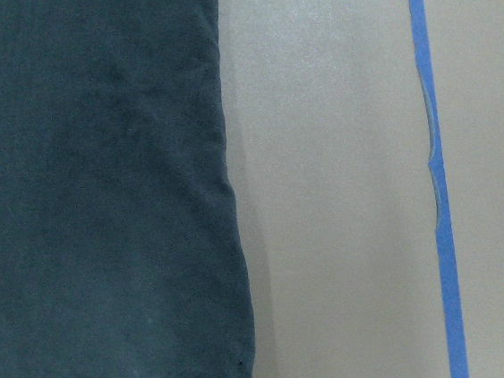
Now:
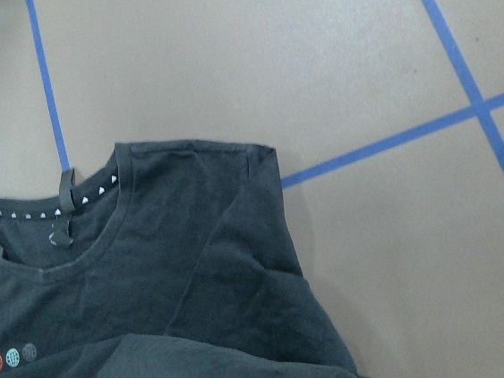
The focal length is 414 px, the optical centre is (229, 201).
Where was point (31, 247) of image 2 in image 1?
out of view
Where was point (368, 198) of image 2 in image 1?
out of view
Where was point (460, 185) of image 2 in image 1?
out of view
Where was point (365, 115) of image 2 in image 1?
out of view
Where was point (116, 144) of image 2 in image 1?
out of view
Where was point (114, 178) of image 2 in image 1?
out of view
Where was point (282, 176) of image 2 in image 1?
out of view
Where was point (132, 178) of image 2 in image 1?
out of view
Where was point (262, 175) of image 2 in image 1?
out of view
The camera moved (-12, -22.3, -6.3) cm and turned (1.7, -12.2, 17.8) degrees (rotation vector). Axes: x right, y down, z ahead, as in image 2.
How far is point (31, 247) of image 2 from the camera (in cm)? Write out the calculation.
In image 1: out of view, so can't triangulate
Depth ≈ 44.4 cm
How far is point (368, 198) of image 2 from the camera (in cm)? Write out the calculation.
In image 1: out of view, so can't triangulate
Depth ≈ 36.1 cm
